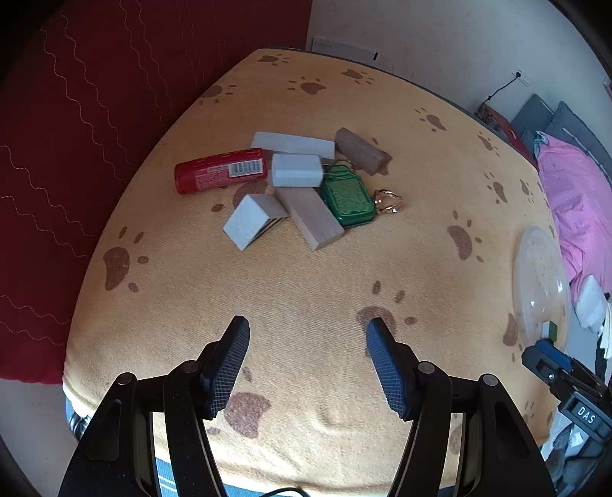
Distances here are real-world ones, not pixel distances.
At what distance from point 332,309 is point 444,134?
350mm

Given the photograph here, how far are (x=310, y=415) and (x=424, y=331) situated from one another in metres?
0.13

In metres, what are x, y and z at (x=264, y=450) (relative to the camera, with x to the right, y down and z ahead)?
(-0.035, 0.160, 0.148)

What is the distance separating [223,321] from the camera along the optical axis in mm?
181

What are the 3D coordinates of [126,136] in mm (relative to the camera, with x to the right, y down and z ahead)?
(-205, -141, 182)

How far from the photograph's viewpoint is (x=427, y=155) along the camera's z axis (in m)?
0.28

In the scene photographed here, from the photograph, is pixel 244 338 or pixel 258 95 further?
pixel 258 95

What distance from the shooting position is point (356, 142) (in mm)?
229

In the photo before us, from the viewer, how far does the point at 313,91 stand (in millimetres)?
296

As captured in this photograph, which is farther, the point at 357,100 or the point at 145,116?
the point at 357,100

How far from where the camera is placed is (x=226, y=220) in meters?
0.21

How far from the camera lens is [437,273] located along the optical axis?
22.0cm

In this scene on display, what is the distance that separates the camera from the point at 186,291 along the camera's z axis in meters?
0.18

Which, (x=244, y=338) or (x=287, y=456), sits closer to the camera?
(x=244, y=338)

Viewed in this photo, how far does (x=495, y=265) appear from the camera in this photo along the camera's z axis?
23.7cm

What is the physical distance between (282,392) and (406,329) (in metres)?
0.12

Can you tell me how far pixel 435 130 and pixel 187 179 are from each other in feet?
1.23

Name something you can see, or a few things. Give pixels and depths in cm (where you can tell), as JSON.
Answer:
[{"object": "gold ring", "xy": [388, 201]}, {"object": "red quilted cover", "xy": [77, 153]}, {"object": "green tin", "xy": [346, 199], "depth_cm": 21.1}, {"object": "brown block", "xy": [360, 151], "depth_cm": 23.3}, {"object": "wooden block", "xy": [310, 218], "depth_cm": 20.3}, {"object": "red tube", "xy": [218, 172], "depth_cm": 19.8}]
